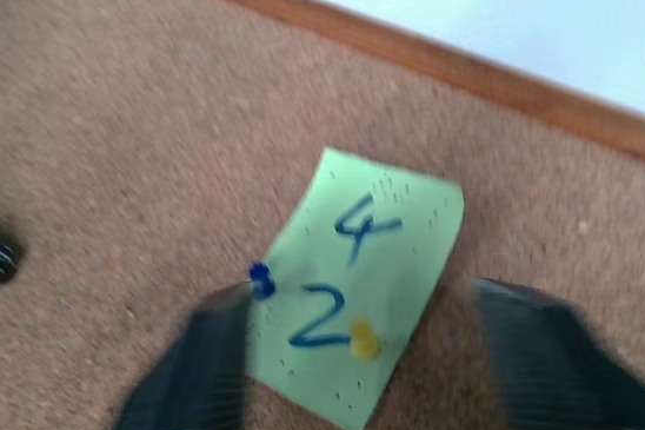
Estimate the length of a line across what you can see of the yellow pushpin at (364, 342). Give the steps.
Real span ≈ 1.1 cm
Edge pixels: (364, 321), (364, 358)
Span in pixels = 358 - 321 = 37 px
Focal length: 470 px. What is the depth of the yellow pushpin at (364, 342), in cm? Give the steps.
Depth = focal length * real span / span in pixels = 470 * 1.1 / 37 = 14.0 cm
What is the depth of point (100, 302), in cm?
14.6
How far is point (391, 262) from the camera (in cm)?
14.1
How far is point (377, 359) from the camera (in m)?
0.13
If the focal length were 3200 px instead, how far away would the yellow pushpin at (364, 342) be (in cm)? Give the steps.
Depth = focal length * real span / span in pixels = 3200 * 1.1 / 37 = 95.1 cm
